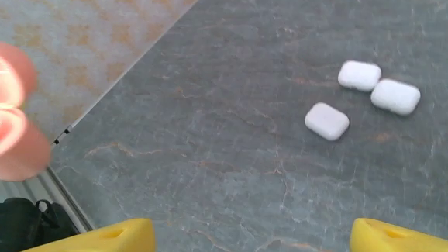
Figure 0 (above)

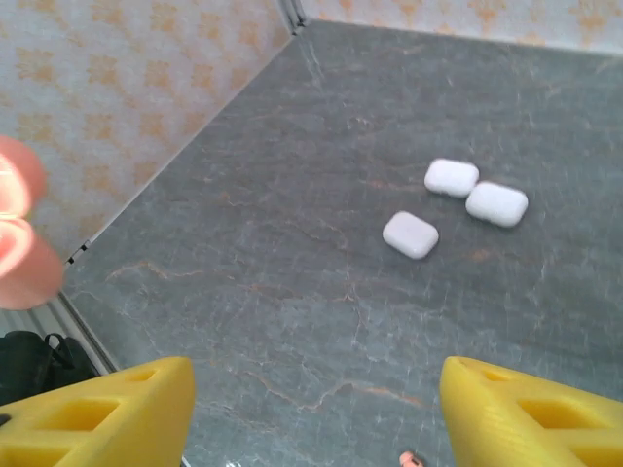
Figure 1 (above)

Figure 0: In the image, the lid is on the left.
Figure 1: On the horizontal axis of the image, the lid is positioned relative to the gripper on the left.
